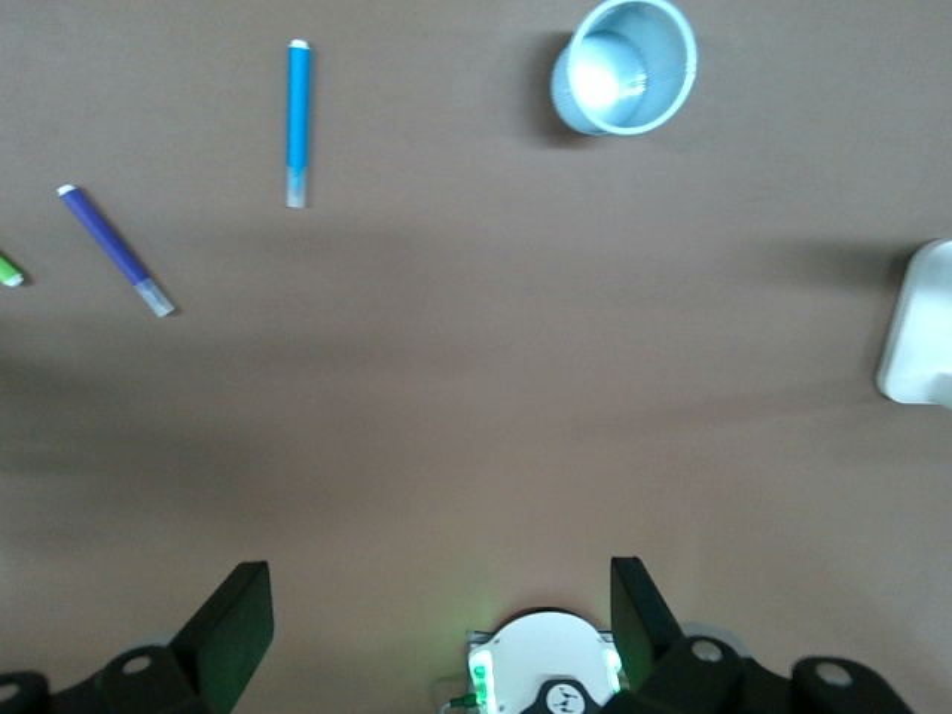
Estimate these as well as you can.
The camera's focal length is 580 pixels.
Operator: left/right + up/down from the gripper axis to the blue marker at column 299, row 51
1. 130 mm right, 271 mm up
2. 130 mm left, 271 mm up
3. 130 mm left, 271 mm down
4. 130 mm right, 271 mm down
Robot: 2.
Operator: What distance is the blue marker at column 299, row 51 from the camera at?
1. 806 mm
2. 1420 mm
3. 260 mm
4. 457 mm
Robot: 4.
